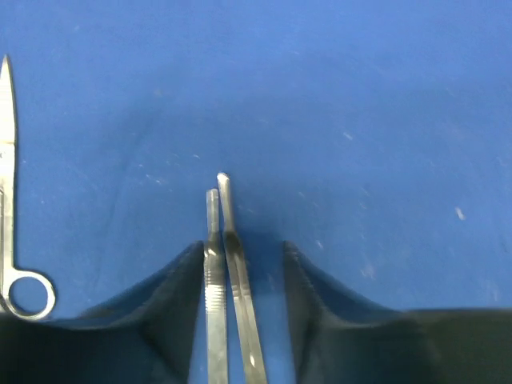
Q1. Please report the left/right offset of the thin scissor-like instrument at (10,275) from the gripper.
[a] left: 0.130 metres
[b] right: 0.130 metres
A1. [a]

